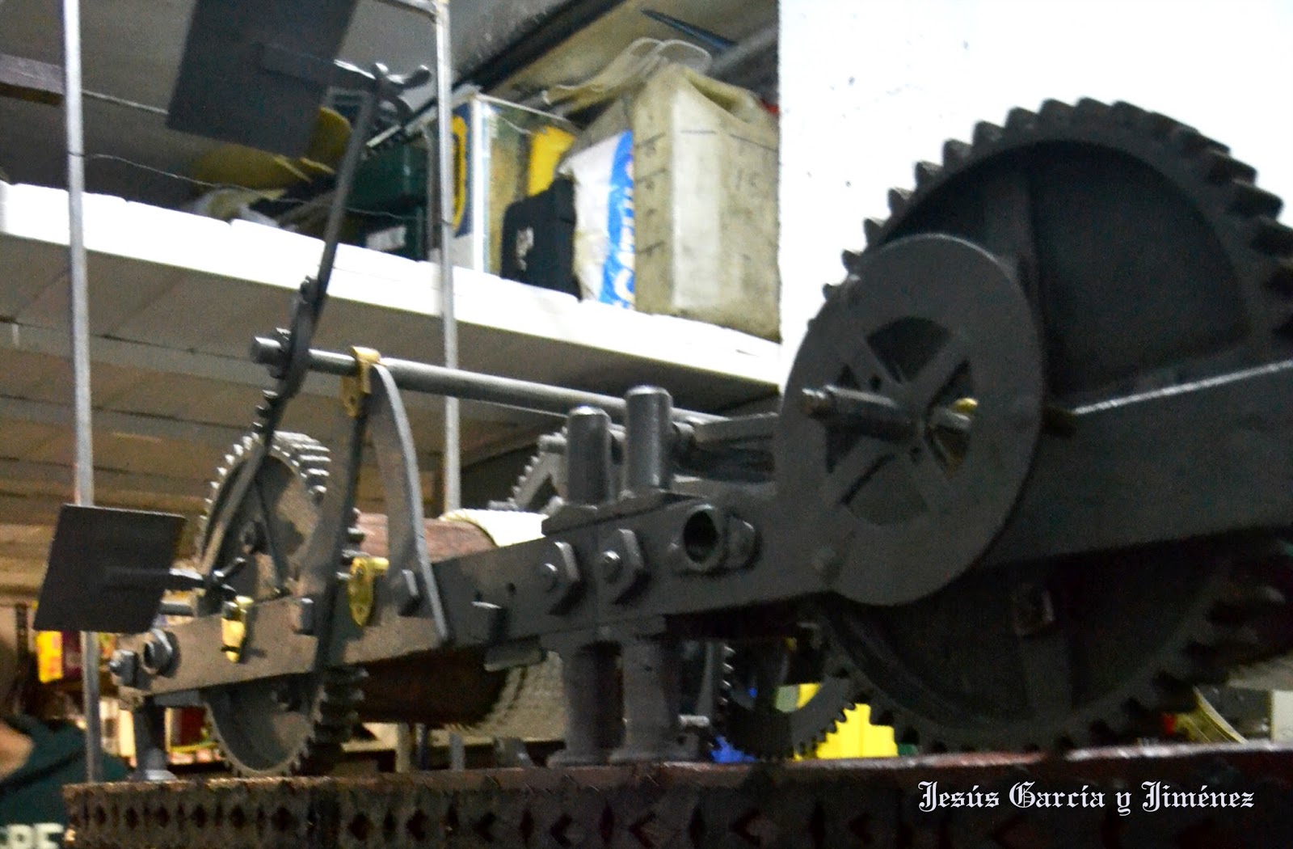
| width of the vertical metal rod at (x=648, y=439) | 0.04 meters |
| foreground pick, the small gear at (x=267, y=575) vs the blue and white package at (x=604, y=220) | the small gear |
| measured distance the metal pipe at (x=465, y=383) to the yellow object on shelf at (x=275, y=165) | 2.12 meters |
